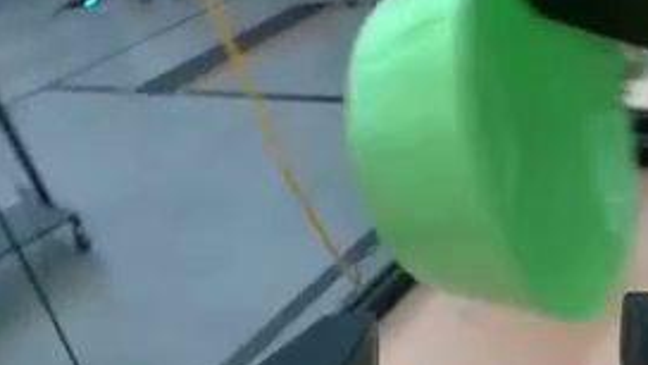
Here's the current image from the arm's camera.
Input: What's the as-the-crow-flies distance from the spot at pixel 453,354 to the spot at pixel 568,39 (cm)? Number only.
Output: 30.0
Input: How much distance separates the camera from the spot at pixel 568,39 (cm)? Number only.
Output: 25.5
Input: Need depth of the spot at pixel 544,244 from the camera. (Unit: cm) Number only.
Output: 23.5
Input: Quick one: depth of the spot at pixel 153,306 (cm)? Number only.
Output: 240.2
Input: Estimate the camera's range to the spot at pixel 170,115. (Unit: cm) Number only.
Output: 397.7
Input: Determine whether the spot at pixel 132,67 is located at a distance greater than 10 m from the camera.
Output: No
